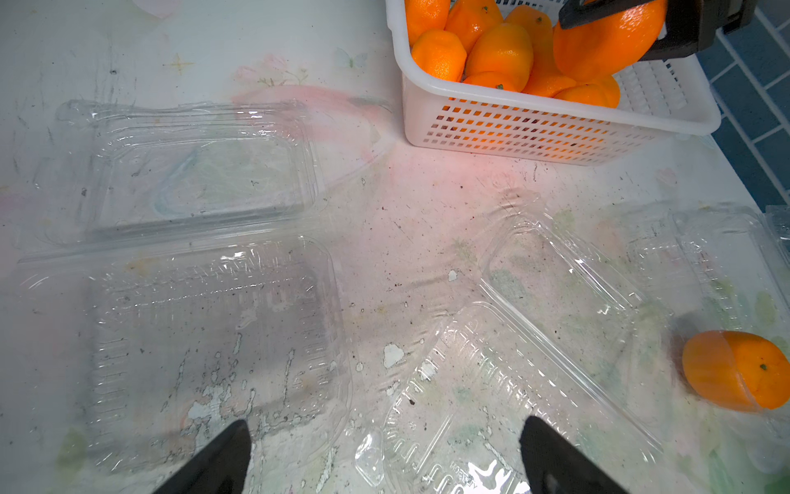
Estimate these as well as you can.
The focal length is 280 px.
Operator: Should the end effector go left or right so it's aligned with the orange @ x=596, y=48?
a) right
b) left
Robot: a
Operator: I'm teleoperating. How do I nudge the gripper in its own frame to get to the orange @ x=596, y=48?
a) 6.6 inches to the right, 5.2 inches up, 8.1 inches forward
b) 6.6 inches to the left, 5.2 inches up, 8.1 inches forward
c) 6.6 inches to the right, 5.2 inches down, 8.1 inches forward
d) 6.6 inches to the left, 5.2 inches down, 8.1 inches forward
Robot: a
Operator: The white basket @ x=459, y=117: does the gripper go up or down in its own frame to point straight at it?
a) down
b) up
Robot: b
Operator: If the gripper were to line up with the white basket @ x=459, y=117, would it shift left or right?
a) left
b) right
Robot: b
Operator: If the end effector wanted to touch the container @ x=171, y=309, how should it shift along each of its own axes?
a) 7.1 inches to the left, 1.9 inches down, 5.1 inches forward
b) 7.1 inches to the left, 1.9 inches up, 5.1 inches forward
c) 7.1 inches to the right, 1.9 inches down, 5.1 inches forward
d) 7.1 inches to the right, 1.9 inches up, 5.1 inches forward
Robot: a
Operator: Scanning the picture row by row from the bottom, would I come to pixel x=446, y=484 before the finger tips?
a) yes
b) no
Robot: a
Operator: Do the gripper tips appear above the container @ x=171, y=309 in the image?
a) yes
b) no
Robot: b
